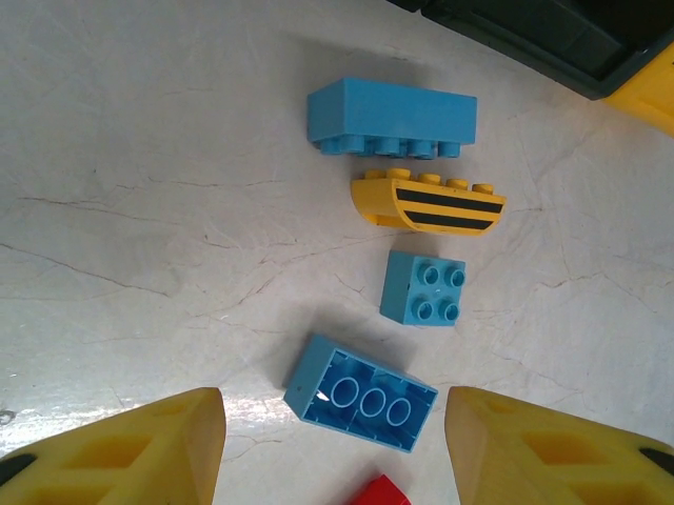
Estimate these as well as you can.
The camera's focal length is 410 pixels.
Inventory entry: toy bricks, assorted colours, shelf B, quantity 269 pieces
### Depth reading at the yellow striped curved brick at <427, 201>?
16.5 cm.

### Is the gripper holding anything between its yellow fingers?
No, nothing is held.

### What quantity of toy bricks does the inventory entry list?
The entry lists 269 pieces.

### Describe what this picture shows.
Blue, yellow and red toy bricks lie on a pale, cracked-looking surface, with two yellow gripper fingers at the bottom and a black and yellow object in the top right corner.

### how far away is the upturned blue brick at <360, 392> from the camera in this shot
17.6 cm.

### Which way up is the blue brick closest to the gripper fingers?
Upside down, hollow side showing.

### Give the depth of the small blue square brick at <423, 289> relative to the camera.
18.6 cm.

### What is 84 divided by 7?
84 divided by 7 is 12.

